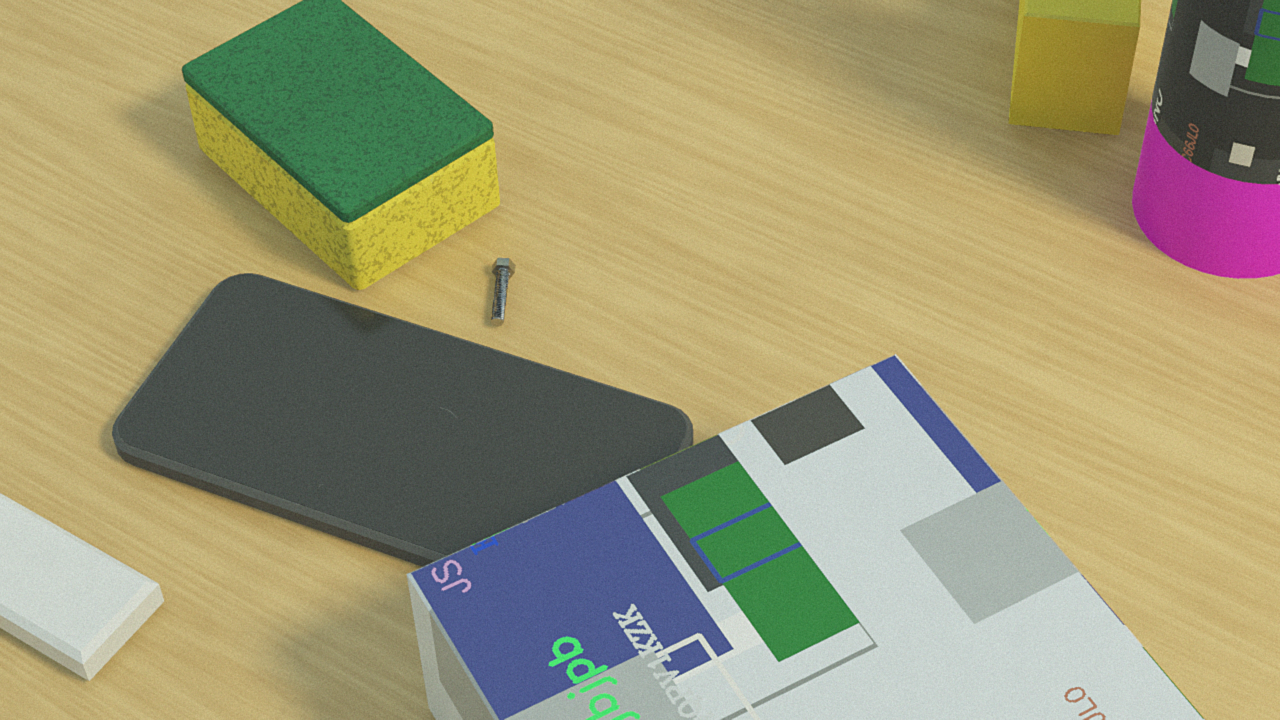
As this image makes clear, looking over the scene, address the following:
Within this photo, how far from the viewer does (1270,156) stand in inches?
25.16

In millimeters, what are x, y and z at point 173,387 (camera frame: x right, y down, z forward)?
(-134, 8, 646)

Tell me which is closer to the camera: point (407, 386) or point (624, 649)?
point (624, 649)

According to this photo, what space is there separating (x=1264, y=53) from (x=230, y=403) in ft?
1.000

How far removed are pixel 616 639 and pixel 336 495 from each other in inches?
5.00

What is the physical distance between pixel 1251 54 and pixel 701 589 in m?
0.222

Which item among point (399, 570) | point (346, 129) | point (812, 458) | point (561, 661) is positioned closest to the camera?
point (561, 661)

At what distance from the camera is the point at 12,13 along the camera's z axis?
76.9 cm

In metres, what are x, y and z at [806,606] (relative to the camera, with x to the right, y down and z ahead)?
(0.039, 0.058, 0.529)

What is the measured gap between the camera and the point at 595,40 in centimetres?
75.4

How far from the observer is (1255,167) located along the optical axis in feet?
2.110

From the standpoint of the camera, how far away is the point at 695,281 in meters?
0.681

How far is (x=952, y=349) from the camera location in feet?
2.170

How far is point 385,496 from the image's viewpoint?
2.031 ft

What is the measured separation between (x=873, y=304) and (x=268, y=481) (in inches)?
7.38

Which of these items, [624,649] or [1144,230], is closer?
[624,649]

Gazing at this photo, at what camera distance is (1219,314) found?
2.194 ft
